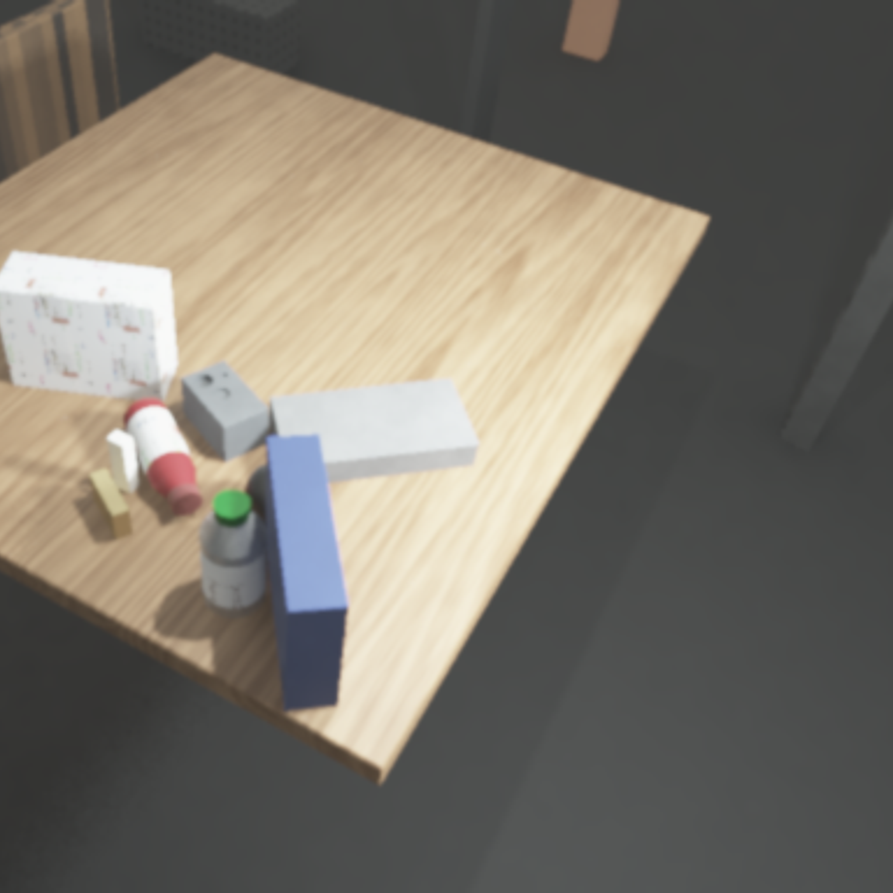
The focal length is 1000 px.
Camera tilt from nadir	45°
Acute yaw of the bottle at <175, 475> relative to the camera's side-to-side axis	60°
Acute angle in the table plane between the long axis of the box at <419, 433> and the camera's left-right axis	16°
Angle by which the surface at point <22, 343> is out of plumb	0°
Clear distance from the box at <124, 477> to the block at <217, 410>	0.09 meters
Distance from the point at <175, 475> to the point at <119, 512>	0.06 meters
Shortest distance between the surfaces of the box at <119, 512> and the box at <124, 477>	0.01 meters
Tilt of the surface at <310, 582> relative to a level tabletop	0°
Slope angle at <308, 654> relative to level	90°
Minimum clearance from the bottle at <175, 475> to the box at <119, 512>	0.03 meters
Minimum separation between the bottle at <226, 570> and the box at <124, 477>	0.13 meters
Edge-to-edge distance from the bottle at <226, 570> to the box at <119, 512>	0.09 meters
